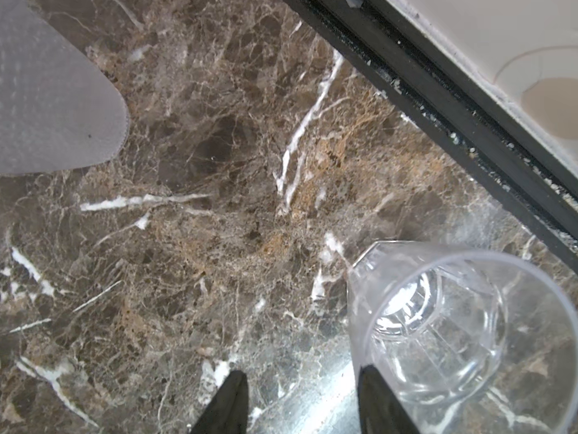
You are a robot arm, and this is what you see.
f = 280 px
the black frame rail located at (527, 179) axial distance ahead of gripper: 14 centimeters.
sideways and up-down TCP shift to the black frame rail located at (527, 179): Right 17 centimeters, then up 2 centimeters.
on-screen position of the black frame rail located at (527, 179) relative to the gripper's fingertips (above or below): Above.
